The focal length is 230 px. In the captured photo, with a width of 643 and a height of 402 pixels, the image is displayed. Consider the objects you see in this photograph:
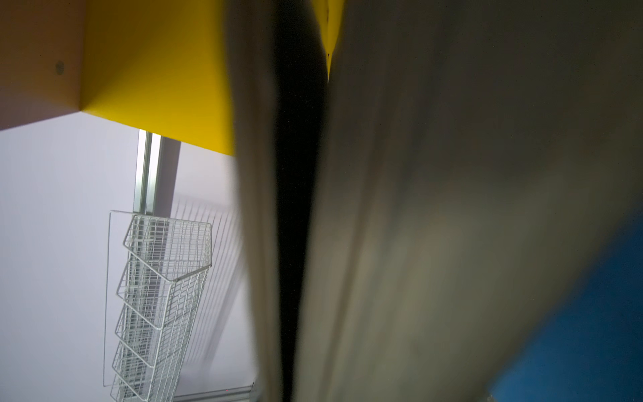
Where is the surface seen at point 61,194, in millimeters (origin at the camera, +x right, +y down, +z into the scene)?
(-439, 1, 375)

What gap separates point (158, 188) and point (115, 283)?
0.779 feet

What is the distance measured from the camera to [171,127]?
0.768 ft

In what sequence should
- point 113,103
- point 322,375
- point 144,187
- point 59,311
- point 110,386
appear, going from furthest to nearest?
point 110,386, point 59,311, point 144,187, point 113,103, point 322,375

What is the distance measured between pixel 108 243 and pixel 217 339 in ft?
1.45

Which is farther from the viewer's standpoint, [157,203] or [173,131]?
[157,203]

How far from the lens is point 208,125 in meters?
0.24

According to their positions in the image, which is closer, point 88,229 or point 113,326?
point 88,229

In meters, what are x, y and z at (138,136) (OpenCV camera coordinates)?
(-0.305, -0.087, 0.368)

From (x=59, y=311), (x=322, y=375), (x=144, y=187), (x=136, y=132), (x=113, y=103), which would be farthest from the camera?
(x=59, y=311)

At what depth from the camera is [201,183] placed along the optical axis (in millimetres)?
456

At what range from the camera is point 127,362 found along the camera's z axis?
0.59m

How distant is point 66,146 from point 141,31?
0.943ft

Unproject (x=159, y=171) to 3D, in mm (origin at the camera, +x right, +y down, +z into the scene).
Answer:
(-292, -36, 399)

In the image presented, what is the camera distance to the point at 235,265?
0.58 metres

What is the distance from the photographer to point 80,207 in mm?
391

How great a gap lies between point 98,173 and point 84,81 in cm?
25.1

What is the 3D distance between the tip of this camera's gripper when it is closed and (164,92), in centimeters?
24.7

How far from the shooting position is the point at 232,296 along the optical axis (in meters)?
0.63

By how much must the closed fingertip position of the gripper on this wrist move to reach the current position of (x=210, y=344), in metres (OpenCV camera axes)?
(-0.354, 0.389, 0.607)

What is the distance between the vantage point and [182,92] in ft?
0.74

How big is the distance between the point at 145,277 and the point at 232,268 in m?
0.18

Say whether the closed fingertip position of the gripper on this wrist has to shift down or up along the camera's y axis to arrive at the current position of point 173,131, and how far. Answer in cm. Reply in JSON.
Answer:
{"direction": "up", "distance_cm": 11.1}

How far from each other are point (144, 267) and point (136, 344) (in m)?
0.26

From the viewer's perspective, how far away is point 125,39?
197 millimetres

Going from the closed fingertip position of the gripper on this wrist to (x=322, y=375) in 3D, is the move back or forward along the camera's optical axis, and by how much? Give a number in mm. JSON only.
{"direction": "back", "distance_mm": 40}

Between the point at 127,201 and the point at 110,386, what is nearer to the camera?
the point at 127,201
